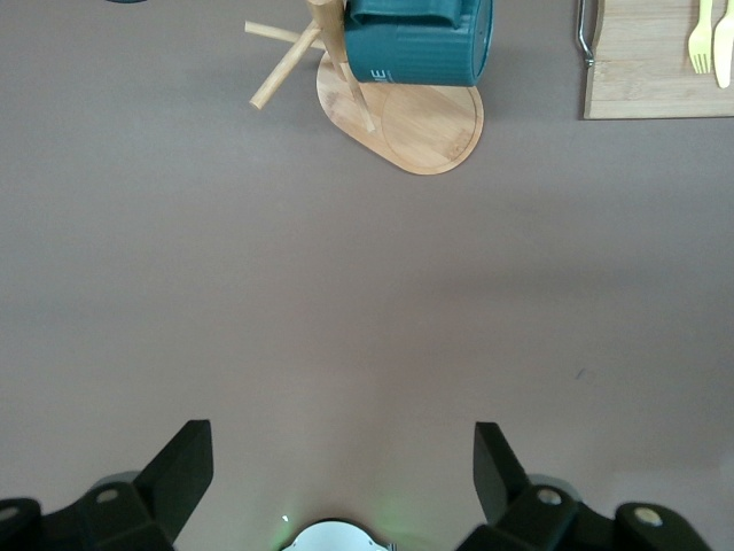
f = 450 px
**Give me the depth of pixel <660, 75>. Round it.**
0.54 meters

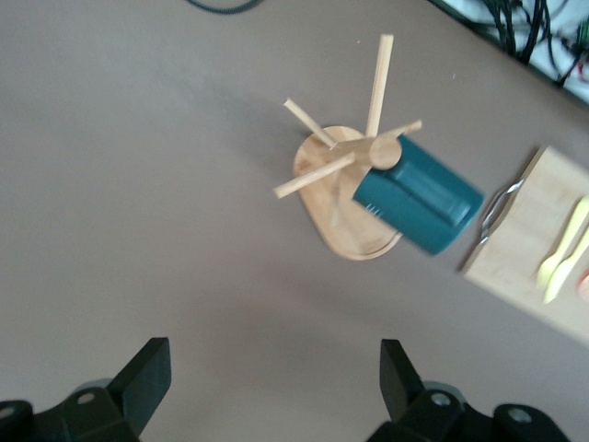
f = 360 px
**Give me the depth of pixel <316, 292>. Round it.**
0.59 meters

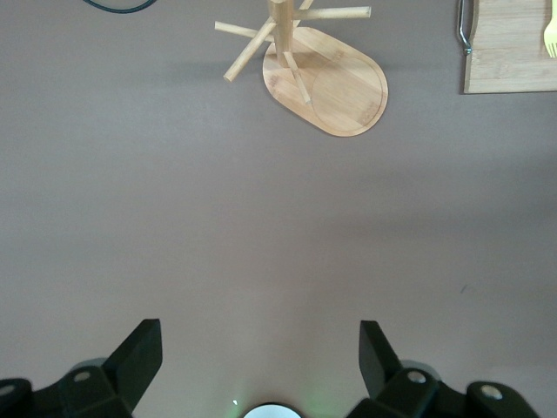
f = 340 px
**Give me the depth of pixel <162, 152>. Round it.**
0.60 meters

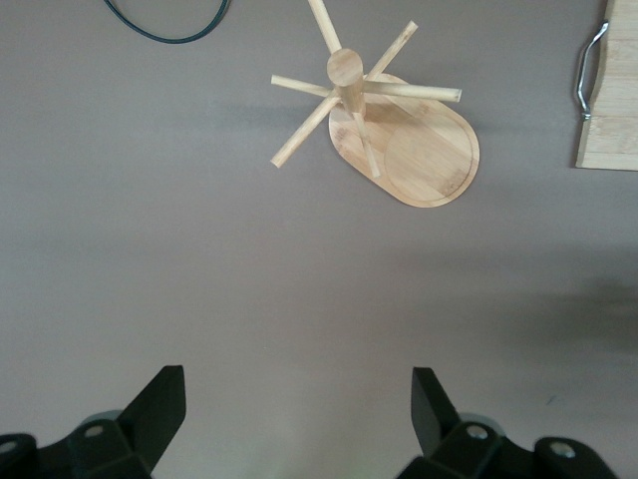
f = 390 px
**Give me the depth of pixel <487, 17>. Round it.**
0.50 meters

